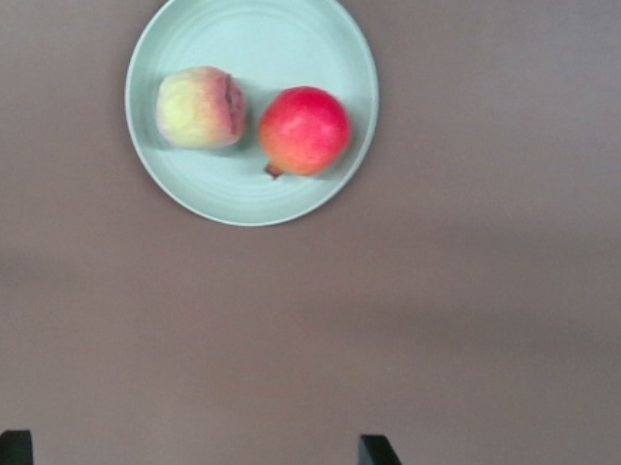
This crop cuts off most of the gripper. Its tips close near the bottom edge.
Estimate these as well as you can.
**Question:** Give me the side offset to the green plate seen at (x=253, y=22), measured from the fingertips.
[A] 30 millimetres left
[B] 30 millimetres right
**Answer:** B

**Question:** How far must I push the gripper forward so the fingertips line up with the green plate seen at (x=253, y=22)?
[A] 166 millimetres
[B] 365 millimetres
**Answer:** B

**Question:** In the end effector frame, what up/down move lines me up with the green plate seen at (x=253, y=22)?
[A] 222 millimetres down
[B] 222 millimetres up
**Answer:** B

